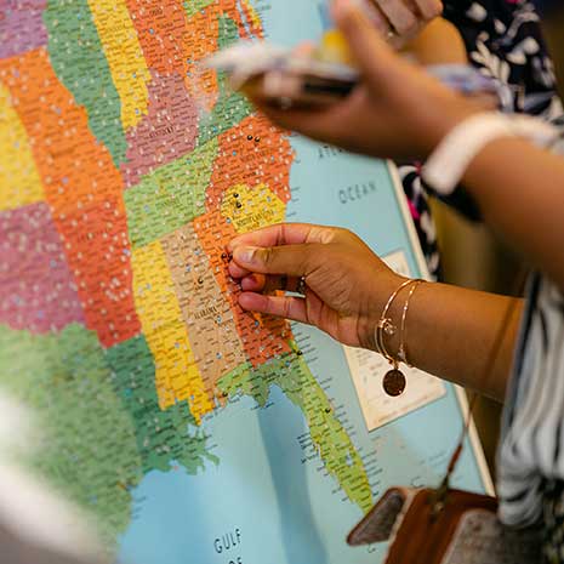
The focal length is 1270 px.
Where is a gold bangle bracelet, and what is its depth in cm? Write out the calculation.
Position in the image: (387, 324)
Opposite edges: (380, 353), (404, 280)
Span in pixels = sqrt((404 - 380)^2 + (353 - 280)^2) = 77 px
True span ≈ 6.5 cm
Depth = focal length * true span / span in pixels = 1270 * 6.5 / 77 = 107.2 cm
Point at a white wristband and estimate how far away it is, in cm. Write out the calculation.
Position in the image: (476, 141)
Opposite edges: (422, 171), (539, 119)
Span in pixels = sqrt((539 - 422)^2 + (171 - 119)^2) = 128 px
True span ≈ 7.5 cm
Depth = focal length * true span / span in pixels = 1270 * 7.5 / 128 = 74.4 cm
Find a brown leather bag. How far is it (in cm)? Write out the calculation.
Position in the image: (445, 529)
Opposite edges: (363, 519), (540, 543)
Span in pixels = sqrt((540 - 363)^2 + (543 - 519)^2) = 179 px
True span ≈ 12.8 cm
Depth = focal length * true span / span in pixels = 1270 * 12.8 / 179 = 90.8 cm
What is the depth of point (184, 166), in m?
1.075
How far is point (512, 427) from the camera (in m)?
0.813
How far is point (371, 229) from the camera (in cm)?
123.5
